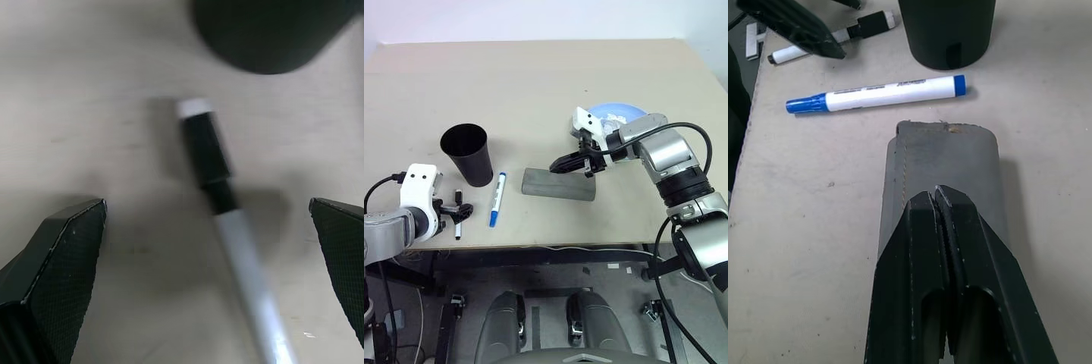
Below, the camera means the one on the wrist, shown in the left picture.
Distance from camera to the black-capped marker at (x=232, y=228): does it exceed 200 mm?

No.

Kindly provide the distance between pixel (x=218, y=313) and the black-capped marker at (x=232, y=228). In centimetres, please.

Roughly 2.8 cm.

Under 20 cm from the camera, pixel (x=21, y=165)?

Yes.

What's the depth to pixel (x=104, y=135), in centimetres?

Roughly 10.4 cm.

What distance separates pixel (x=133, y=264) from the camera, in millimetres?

Roughly 97 mm.

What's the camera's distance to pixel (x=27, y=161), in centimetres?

Roughly 10.1 cm.

